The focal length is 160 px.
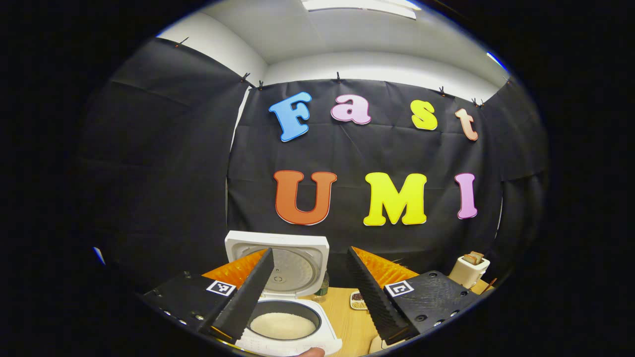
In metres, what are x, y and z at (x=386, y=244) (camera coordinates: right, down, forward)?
(0.337, 0.349, 0.662)

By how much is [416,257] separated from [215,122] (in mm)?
1353

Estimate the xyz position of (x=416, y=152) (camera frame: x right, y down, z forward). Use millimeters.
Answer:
(509, -163, 684)

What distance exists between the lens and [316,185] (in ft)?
2.48

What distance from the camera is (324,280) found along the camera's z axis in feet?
1.57

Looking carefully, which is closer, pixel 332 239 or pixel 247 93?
pixel 332 239

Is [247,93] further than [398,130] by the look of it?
Yes

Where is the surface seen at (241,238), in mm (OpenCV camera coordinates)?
(-149, 130, 269)

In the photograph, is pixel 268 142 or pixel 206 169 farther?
pixel 268 142

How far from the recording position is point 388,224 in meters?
0.68

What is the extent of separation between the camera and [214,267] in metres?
0.60

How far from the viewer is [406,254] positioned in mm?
635

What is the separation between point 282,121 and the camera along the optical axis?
2.732 feet

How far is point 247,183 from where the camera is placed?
2.545 feet

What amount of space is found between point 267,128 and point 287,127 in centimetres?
12.7

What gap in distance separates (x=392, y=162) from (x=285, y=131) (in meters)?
0.59

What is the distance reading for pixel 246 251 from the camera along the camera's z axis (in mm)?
279

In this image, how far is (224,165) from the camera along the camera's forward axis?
759 mm

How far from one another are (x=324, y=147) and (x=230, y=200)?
59.2cm

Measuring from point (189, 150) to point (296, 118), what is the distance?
605mm

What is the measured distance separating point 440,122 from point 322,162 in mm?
775
